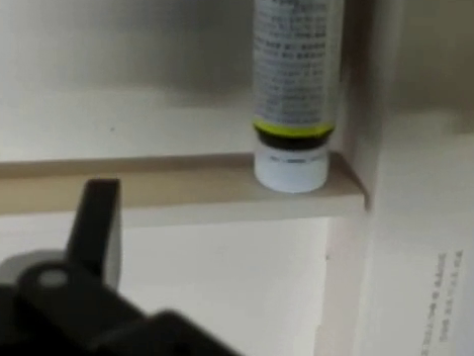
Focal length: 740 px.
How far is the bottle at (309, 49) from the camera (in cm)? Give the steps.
Real span ≈ 2.3 cm
Endpoints: (254, 48), (341, 50)
Apparent span = sqrt((341 - 254)^2 + (50 - 48)^2) = 87 px
Depth = focal length * real span / apparent span = 740 * 2.3 / 87 = 19.6 cm
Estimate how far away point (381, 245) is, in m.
0.222
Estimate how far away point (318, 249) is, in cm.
25.0
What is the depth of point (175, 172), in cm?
22.7
